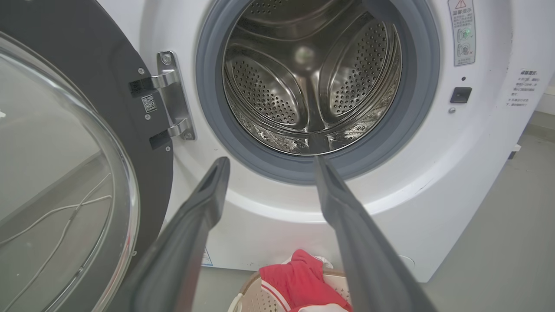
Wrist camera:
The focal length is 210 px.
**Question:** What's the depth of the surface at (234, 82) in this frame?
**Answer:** Close to 70.0 cm.

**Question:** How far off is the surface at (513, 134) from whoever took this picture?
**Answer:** Roughly 29.2 cm from the viewpoint.

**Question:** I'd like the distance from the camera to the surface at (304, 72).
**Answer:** Looks like 65.7 cm.

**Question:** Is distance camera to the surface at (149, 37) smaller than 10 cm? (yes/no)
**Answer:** no

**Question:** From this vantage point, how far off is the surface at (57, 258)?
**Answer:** The camera is 23.1 cm from the surface at (57, 258).

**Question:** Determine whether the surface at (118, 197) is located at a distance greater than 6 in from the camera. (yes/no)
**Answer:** yes

